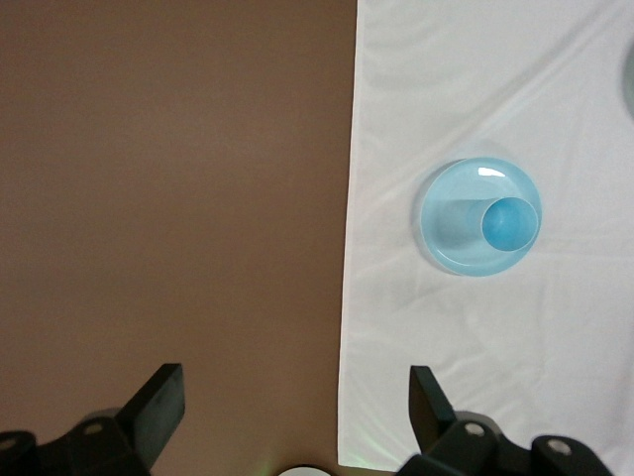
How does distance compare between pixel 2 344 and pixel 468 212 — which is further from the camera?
pixel 2 344

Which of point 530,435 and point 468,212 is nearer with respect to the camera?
point 468,212

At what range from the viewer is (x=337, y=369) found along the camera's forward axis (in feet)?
2.13

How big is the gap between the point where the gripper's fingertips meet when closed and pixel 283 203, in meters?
0.46

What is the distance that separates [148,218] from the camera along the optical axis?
618 millimetres

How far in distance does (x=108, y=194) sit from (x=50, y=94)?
173 millimetres

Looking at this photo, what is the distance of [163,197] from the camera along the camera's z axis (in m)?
0.61

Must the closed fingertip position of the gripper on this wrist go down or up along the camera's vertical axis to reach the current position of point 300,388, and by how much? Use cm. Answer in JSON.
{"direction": "down", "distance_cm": 18.8}

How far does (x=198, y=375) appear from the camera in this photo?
26.06 inches

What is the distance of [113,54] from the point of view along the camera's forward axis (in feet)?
1.89

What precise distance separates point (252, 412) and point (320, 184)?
411 millimetres

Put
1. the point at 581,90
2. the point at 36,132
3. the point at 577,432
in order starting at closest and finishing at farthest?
the point at 581,90 < the point at 36,132 < the point at 577,432

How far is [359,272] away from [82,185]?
46.6cm

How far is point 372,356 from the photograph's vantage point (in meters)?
0.64

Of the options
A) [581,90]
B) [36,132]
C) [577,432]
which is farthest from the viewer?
[577,432]

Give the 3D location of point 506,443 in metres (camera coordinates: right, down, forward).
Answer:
(0.052, 0.056, 0.106)

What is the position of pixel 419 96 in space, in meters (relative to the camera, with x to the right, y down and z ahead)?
(0.148, -0.216, 0.569)

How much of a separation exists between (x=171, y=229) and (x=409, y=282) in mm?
392

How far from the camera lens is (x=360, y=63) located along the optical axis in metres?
0.56

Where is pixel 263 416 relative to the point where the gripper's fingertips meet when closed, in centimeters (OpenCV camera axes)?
(-9.0, 24.2, 50.7)

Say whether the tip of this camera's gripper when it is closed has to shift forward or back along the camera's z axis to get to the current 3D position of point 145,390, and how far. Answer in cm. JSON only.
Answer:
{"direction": "back", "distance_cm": 3.7}

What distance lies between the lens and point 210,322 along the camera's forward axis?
0.64 meters

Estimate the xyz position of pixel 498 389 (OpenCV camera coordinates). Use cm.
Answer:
(30.2, 24.8, 64.3)

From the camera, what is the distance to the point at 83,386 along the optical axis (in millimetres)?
675

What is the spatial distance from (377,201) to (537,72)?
29.6 cm

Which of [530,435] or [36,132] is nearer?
[36,132]

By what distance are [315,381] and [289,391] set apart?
0.05m
